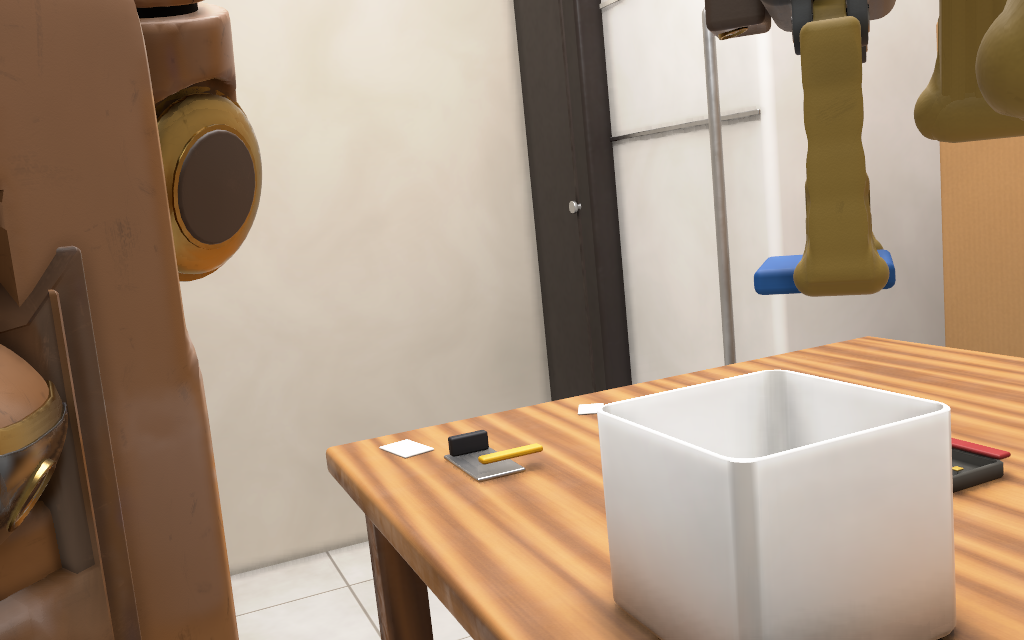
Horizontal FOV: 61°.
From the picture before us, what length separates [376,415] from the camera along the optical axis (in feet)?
8.738

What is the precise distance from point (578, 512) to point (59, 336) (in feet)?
1.818

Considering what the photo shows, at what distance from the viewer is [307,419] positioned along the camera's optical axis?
101.55 inches

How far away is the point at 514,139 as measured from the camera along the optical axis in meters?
2.763

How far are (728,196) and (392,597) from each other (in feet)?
4.348

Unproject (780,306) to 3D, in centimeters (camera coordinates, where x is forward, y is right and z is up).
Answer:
(194.1, 59.3, 3.0)

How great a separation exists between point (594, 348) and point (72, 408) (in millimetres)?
2299

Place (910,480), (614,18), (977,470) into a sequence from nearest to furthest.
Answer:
(910,480), (977,470), (614,18)

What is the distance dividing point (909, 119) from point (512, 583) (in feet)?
5.861

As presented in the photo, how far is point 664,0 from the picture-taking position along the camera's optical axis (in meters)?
2.144

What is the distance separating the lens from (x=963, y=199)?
1.595 m

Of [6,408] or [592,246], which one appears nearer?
[6,408]

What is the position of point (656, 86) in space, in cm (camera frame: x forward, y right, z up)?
(222.9, 36.7, 59.2)

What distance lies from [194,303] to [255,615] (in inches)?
33.47

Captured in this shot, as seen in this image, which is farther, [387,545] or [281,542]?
[281,542]

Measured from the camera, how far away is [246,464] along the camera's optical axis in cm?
252.0

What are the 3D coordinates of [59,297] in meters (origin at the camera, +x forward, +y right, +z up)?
(0.305, -0.157, 0.008)

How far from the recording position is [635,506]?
553 millimetres

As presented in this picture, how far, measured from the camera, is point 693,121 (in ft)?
6.898

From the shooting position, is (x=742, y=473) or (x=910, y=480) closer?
(x=742, y=473)

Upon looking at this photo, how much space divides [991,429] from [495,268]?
1973 millimetres

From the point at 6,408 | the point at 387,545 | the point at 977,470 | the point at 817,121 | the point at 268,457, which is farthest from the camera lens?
the point at 268,457

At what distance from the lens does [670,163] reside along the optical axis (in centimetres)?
222.3
